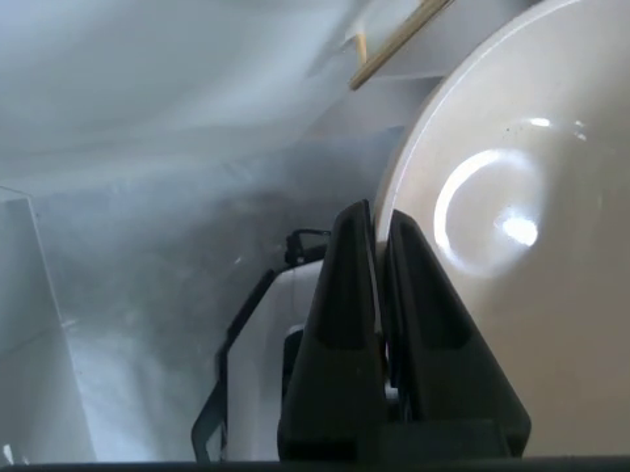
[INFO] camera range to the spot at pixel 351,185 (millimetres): 947
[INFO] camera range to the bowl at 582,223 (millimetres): 166
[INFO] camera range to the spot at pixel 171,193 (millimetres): 827
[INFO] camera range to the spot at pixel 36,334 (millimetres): 661
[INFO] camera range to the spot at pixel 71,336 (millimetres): 781
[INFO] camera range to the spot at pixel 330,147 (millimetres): 927
